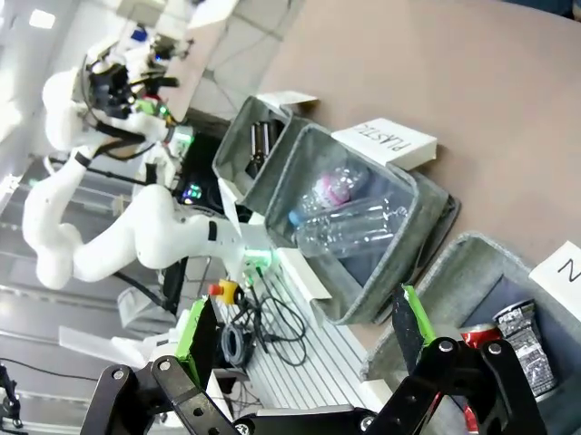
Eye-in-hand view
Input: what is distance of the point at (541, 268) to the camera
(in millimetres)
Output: Approximately 235 mm.
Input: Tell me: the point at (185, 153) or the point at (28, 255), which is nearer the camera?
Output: The closer one is the point at (185, 153).
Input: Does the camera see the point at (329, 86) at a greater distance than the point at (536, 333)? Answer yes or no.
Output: Yes
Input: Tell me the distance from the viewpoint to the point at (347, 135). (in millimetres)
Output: Roughly 476 mm from the viewpoint.
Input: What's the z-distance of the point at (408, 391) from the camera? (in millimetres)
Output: I'd say 80 mm.
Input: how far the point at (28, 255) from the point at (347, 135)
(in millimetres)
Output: Just about 4345 mm.
